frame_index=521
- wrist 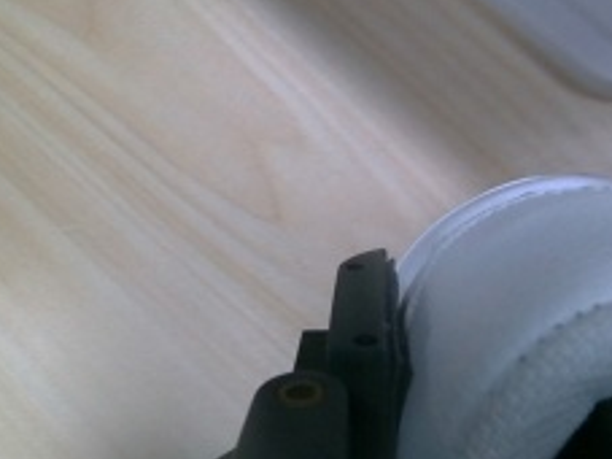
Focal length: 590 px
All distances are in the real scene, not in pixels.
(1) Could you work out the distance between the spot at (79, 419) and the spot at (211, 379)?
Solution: ~5 cm.
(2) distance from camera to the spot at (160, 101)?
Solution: ~18 cm.
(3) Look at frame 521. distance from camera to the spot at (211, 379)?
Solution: ~18 cm.
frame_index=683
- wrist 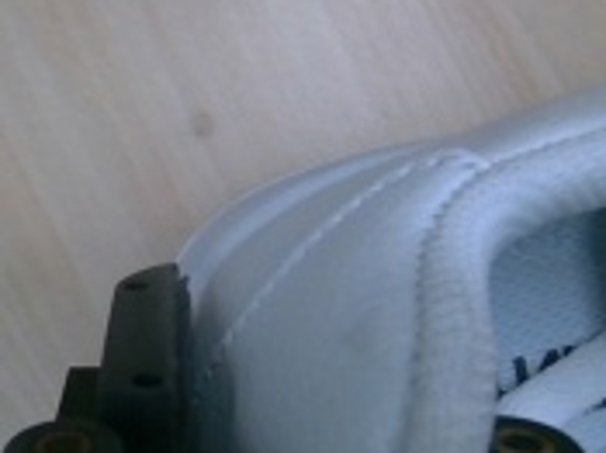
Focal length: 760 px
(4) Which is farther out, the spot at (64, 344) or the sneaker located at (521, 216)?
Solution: The spot at (64, 344).
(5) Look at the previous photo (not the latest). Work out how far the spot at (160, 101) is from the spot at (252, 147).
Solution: ~3 cm.
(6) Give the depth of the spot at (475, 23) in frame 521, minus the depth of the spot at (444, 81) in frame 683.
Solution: -3 cm.
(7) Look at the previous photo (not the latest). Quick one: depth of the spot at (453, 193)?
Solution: ~16 cm.
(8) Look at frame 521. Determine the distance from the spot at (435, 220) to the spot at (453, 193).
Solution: ~1 cm.
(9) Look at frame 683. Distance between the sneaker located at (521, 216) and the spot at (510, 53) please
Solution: ~11 cm.
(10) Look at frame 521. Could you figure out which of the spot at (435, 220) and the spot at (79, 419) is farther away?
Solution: The spot at (79, 419).
